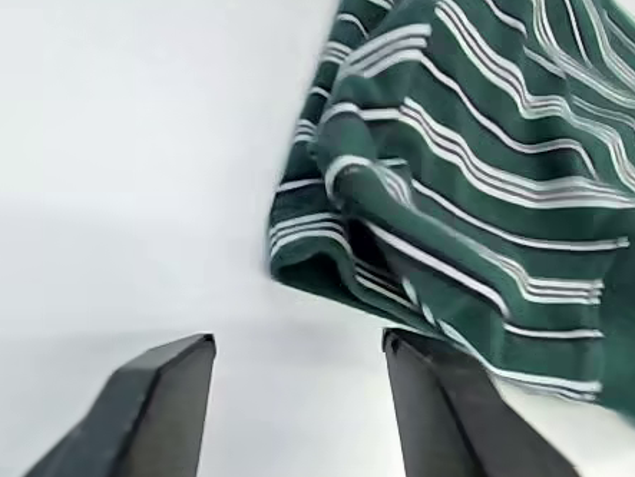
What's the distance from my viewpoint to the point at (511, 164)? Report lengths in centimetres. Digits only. 18.5
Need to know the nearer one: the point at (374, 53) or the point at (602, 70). point at (374, 53)
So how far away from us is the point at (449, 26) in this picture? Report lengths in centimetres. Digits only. 17.8
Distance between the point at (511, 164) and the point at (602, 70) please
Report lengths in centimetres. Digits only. 10.7
